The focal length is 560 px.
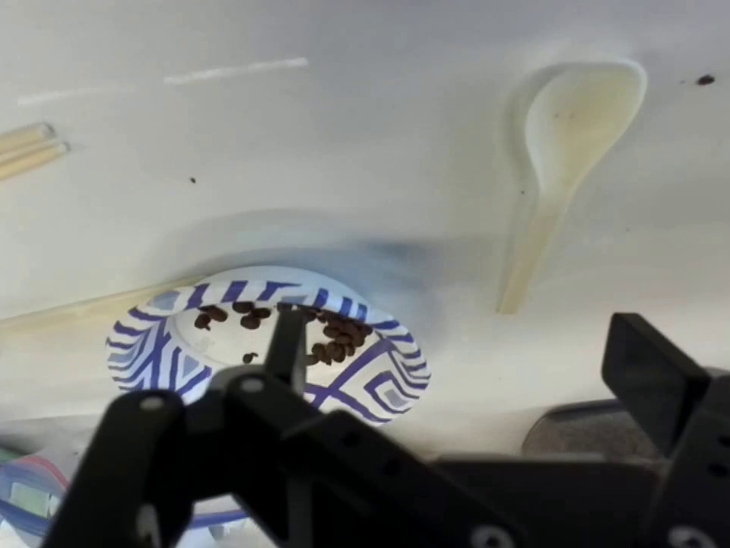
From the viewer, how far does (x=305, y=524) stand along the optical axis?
0.324 feet

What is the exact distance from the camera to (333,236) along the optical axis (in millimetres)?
243

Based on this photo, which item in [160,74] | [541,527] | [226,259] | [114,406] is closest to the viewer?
[541,527]

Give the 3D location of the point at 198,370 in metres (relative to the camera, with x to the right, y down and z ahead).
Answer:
(-0.092, 0.053, 0.306)

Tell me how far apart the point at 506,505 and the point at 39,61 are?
0.19 metres

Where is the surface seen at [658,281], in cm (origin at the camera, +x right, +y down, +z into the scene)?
(14.2, 0.4, 27.4)

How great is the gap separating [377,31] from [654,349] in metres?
0.12

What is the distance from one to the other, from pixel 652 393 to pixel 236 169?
0.512 ft

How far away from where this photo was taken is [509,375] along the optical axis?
1.133 ft

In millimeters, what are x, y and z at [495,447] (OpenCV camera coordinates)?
(101, 136, 438)

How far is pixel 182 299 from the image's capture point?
0.706 ft

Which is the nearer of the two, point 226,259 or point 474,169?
point 474,169

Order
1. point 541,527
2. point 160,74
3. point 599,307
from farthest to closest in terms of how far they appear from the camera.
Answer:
point 599,307
point 160,74
point 541,527

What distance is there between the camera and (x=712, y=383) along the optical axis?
0.12 meters

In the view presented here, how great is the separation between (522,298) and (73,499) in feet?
0.77

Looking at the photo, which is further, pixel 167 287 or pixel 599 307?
pixel 599 307

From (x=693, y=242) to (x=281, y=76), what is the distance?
7.58 inches

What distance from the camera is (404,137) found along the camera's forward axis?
202 mm

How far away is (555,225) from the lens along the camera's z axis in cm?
24.1

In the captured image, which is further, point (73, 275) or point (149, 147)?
point (73, 275)

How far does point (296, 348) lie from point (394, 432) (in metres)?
0.29

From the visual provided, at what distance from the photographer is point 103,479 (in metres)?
0.09

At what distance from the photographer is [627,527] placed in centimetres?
8.3
